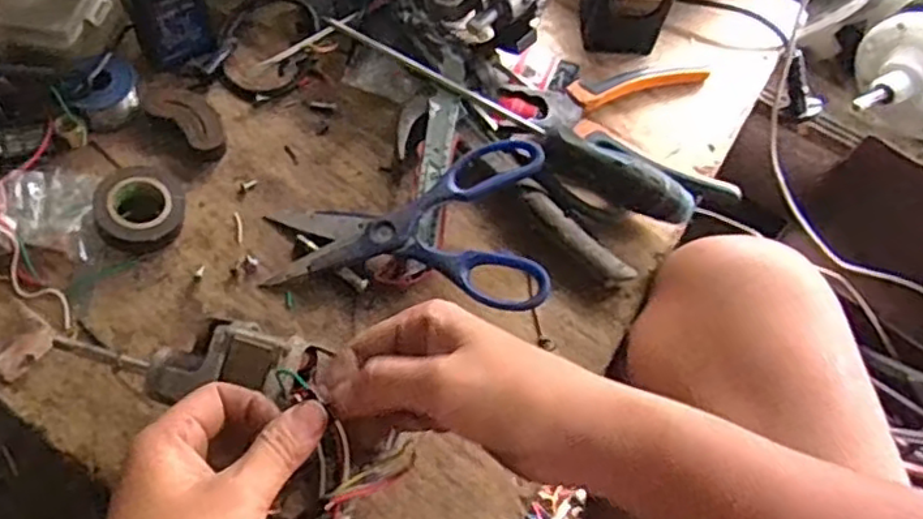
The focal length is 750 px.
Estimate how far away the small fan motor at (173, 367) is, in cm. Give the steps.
Opposite edges: (87, 359), (322, 347)
Physical size ≈ 13.2 cm
Apparent size = √((322 - 87)² + (359 - 347)²) = 235 px
Depth = focal length · physical size / apparent size = 750 · 13.2 / 235 = 42.1 cm
